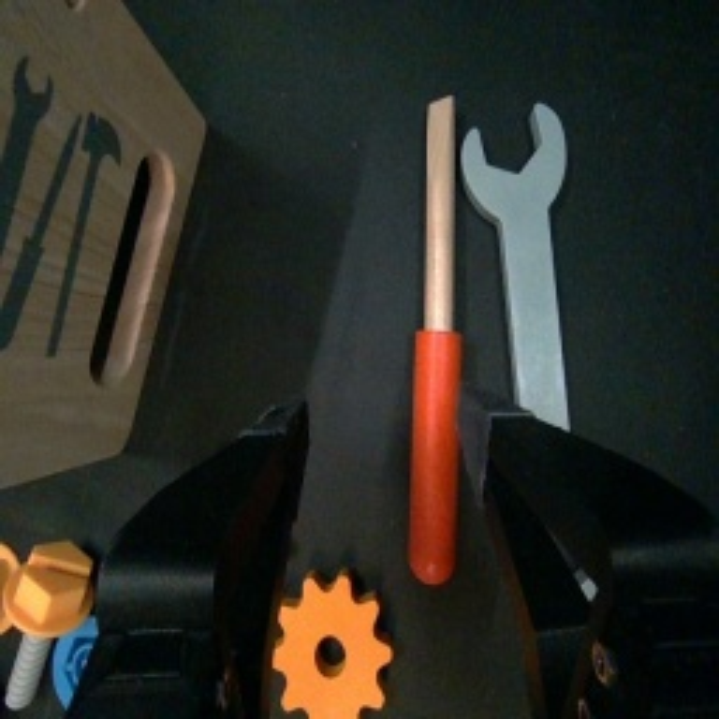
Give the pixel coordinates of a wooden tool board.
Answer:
(85, 226)

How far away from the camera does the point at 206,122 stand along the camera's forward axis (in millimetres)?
182

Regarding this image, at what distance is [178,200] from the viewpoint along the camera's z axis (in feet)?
0.56

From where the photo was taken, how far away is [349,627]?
0.527 feet

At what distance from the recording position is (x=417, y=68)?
0.568 feet

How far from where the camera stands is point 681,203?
0.16m

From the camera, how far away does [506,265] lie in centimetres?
16.1

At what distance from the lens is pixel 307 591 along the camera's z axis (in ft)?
0.53

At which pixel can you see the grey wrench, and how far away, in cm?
(529, 268), 16.0 cm

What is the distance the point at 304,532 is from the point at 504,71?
0.15 m

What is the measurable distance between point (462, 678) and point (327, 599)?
5.5 cm

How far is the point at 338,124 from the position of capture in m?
0.18

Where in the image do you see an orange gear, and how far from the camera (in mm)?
(335, 652), 169 mm

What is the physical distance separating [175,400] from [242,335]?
0.03m

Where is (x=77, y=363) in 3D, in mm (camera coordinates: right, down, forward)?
(-89, 2, 137)

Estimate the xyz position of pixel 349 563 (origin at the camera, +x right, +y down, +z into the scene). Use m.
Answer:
(-0.005, 0.059, 0.169)

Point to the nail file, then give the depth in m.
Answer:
(433,352), 0.155 m

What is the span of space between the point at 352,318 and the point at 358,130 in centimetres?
5.6
